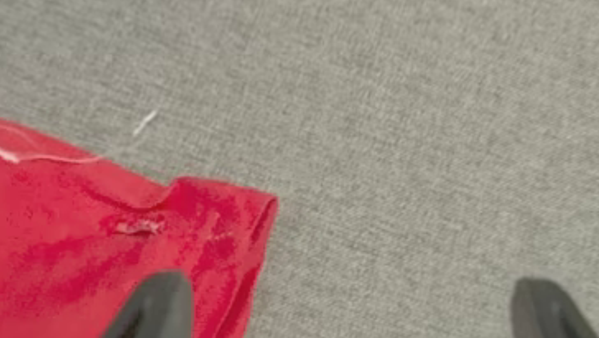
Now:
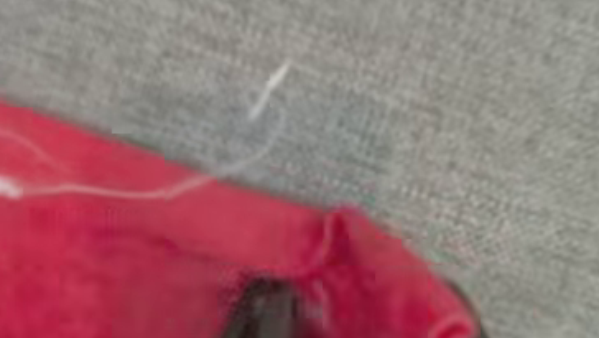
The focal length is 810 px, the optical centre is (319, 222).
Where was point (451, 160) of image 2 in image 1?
[238, 158]
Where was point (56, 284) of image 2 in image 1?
[43, 210]
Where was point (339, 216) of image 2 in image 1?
[186, 182]
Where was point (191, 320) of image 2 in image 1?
[110, 226]
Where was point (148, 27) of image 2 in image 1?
[92, 98]
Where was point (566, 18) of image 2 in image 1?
[290, 96]
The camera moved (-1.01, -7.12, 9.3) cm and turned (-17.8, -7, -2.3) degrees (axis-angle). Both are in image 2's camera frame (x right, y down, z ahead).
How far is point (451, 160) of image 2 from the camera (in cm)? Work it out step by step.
In image 1: (238, 158)
Lens distortion: small
Without the rotation = (238, 158) rotated by (17.8, 7, 2.3) degrees = (344, -111)
Shift in y = -111 − 160 = -271 px
Pixels from centre = -111 − 222 = -333 px
Depth = (focal length × move down − pixels from centre × move ahead) ÷ shift = (810 × (-7.12) − (-333) × 9.3) ÷ (-271) = (-5767.2 − (-3096.9)) ÷ (-271) = -2670.3 ÷ (-271) = 9.9 cm
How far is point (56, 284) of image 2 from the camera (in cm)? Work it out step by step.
In image 1: (43, 210)
Lens distortion: small
Without the rotation = (43, 210) rotated by (17.8, 7, 2.3) degrees = (144, -56)
Shift in y = -56 − 284 = -340 px
Pixels from centre = -56 − 222 = -278 px
Depth = (focal length × move down − pixels from centre × move ahead) ÷ shift = (810 × (-7.12) − (-278) × 9.3) ÷ (-340) = (-5767.2 − (-2585.4)) ÷ (-340) = -3181.8 ÷ (-340) = 9.4 cm
